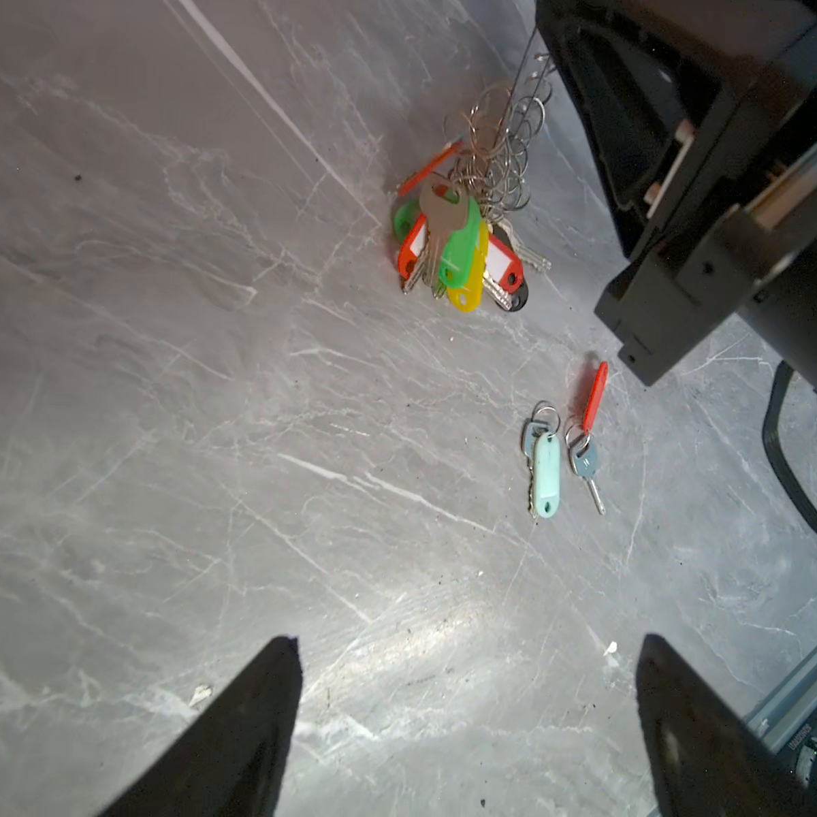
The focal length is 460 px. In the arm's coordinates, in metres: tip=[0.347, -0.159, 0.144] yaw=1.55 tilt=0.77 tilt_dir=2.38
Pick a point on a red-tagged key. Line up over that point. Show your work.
Red-tagged key: at (601, 378)
Where the gripper would land: (301, 543)
Gap right in the picture ≈ 0.187 m
Gap up in the picture ≈ 0.080 m
Picture right, in the arm's axes = (cos(yaw), sin(yaw)) = (cos(1.55), sin(1.55)) = (0.021, 1.000)
Picture up, in the arm's axes = (-sin(yaw), cos(yaw)) = (-1.000, 0.021)
Move = gap right × picture right + gap up × picture up = 0.187 × (0.021, 1.000) + 0.080 × (-1.000, 0.021) = (-0.076, 0.189) m
New position = tip + move = (0.347, -0.159) + (-0.076, 0.189) = (0.271, 0.030) m
Length of the move = √((-0.076)² + 0.189²) = 0.204 m
Lined up to begin with (within 0.02 m)? 0.204 ≥ 0.02, so no
